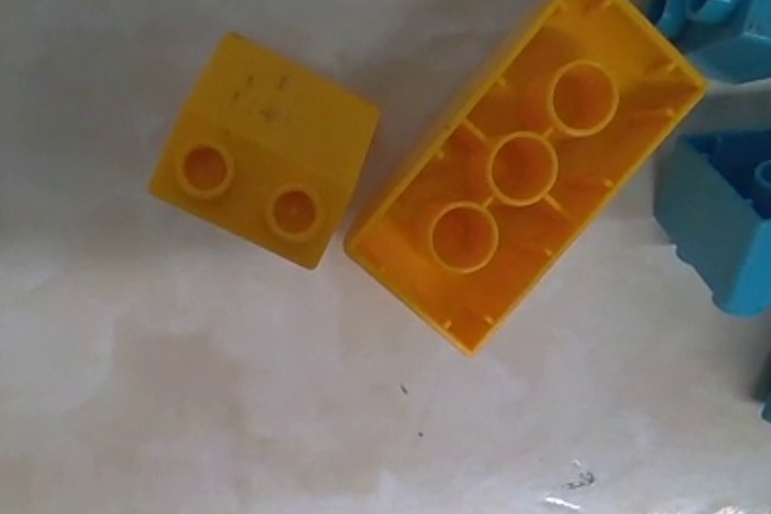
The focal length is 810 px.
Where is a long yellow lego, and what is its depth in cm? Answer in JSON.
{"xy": [525, 160], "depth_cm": 14.7}
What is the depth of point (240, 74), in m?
0.139
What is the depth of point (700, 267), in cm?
15.3
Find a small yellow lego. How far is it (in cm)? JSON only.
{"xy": [265, 179], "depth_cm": 13.4}
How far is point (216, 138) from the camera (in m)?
0.132
